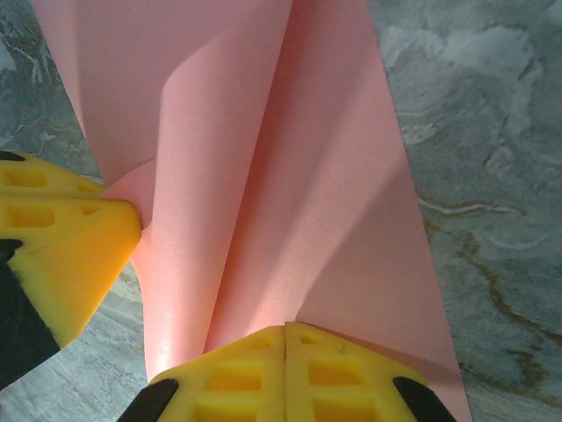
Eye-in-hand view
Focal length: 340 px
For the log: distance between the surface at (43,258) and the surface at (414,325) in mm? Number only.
84

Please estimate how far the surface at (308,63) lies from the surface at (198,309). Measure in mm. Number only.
76

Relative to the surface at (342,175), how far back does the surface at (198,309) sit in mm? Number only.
32

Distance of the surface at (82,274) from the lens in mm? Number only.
89

